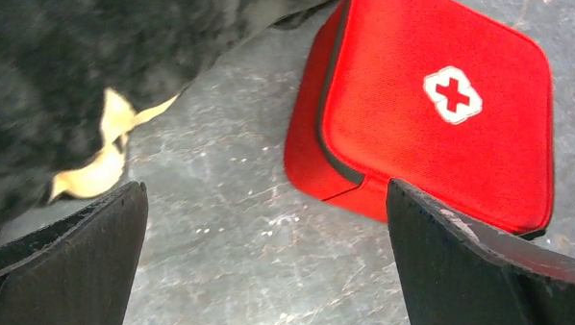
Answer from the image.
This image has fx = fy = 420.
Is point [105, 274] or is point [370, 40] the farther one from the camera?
The farther one is point [370, 40].
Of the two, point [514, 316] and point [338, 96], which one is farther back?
I think point [338, 96].
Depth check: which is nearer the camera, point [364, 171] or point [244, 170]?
Point [364, 171] sits closer.
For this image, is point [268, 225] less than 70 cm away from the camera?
Yes
